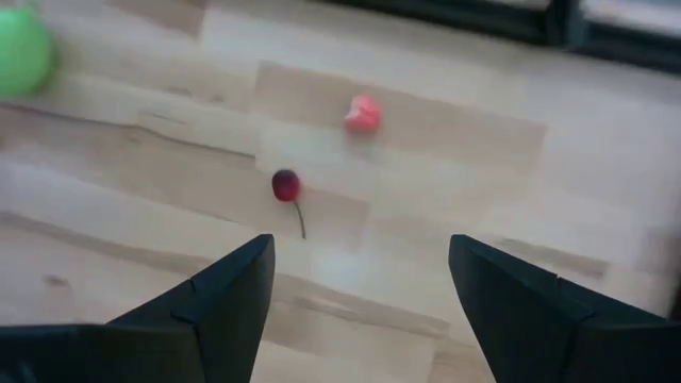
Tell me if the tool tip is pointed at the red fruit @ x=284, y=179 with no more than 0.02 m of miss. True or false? False
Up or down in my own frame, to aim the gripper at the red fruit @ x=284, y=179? It's down.
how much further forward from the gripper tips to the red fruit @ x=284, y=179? About 0.150 m along the axis.
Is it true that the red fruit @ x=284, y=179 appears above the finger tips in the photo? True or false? True.
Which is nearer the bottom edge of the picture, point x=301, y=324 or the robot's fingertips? Point x=301, y=324 is nearer the bottom of the picture than the robot's fingertips.
